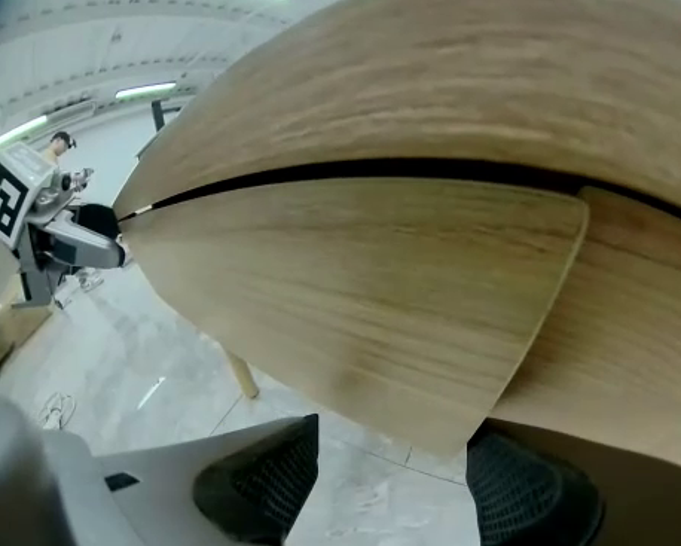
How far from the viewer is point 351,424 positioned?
38.2 centimetres

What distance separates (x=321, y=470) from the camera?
1.032ft

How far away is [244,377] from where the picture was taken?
1.500 ft

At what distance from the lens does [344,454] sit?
0.33 meters

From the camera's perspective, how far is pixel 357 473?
0.976 feet

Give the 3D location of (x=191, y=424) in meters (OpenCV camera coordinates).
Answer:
(-0.382, 0.342, 0.439)

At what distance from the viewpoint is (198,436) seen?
0.41 m

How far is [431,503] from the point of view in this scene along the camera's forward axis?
0.22 meters

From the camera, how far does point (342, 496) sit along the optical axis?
10.57 inches

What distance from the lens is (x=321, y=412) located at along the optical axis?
16.52 inches
